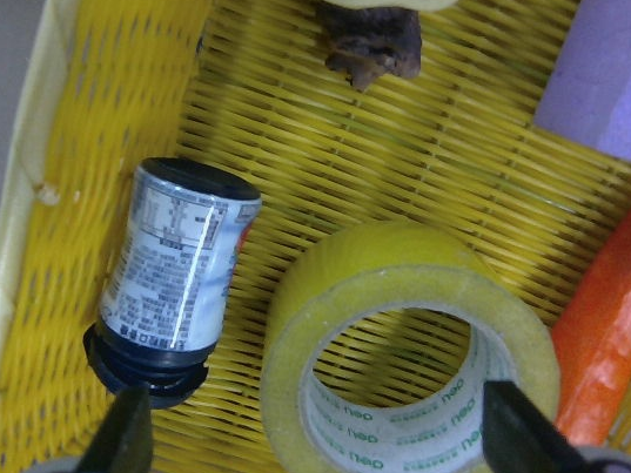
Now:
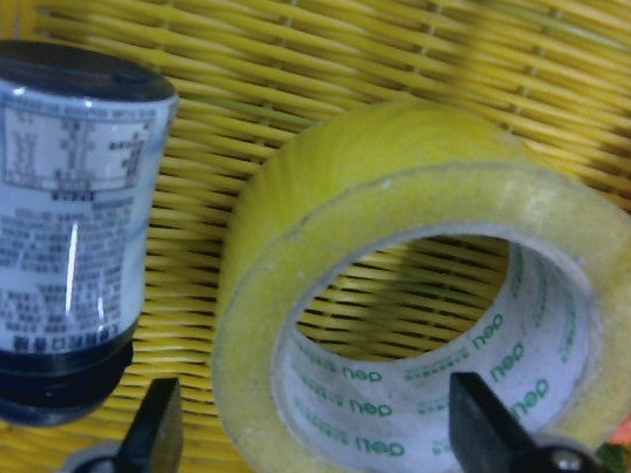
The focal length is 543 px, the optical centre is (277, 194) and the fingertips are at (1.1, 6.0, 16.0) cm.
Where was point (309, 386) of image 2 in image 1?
[320, 412]
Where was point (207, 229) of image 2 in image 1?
[260, 292]
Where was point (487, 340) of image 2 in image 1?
[451, 397]
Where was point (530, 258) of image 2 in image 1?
[480, 336]
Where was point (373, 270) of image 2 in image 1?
[372, 336]
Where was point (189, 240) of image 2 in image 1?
[247, 298]
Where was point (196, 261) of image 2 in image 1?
[249, 314]
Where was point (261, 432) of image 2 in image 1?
[286, 432]
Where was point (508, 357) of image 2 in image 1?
[464, 408]
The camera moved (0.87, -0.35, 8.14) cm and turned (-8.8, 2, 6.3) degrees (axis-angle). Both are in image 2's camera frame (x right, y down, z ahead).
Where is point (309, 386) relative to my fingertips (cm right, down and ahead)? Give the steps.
Match in image 1: (320, 412)
Lens distortion: small
With the camera's turn undone = (320, 412) rotated by (8.8, -2, -6.3) degrees = (317, 315)
Disparity in y = 315 - 386 = -71 px
Pixels from centre = 315 - 194 = 121 px
Depth = (focal length * move down - pixels from centre * move ahead) / disparity = (543 * (-0.35) - 121 * 8.14) / (-71) = (-190.05 - 984.94) / (-71) = -1174.99 / (-71) = 16.5 cm
Right of the camera = (x - centre x) * depth / focal length = (309 - 277) * 16.5 / 543 = 1.0 cm
Down from the camera = (y - centre y) * depth / focal length = (386 - 194) * 16.5 / 543 = 5.8 cm
From the fingertips = (right, down, depth) - fingertips = (1.0, 5.8, 16.5) - (1.1, 6.0, 16.0) = (-0.1, -0.2, 0.5) cm
Would the fingertips close on that exact spot? maybe
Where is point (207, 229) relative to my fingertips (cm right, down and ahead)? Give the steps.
Match in image 1: (260, 292)
Lens distortion: small
With the camera's turn undone = (260, 292) rotated by (8.8, -2, -6.3) degrees = (248, 210)
Disparity in x = 248 - 207 = 41 px
Pixels from centre = 248 - 277 = -29 px
Depth = (focal length * move right - pixels from centre * move ahead) / disparity = (543 * 0.87 - (-29) * 8.14) / 41 = (472.41 - (-236.06)) / 41 = 708.47 / 41 = 17.3 cm
Right of the camera = (x - centre x) * depth / focal length = (207 - 277) * 17.3 / 543 = -2.2 cm
Down from the camera = (y - centre y) * depth / focal length = (229 - 194) * 17.3 / 543 = 1.1 cm
From the fingertips = (right, down, depth) - fingertips = (-2.2, 1.1, 17.3) - (1.1, 6.0, 16.0) = (-3.3, -4.9, 1.3) cm
Would the fingertips close on that exact spot? no
